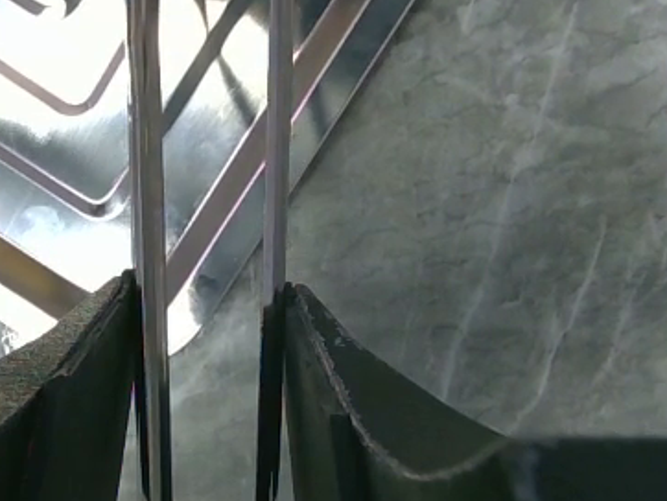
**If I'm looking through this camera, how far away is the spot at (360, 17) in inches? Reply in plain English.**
The spot at (360, 17) appears at a camera distance of 8.1 inches.

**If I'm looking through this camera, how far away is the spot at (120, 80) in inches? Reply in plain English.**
The spot at (120, 80) appears at a camera distance of 8.4 inches.

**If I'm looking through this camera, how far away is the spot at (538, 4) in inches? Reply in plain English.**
The spot at (538, 4) appears at a camera distance of 8.5 inches.

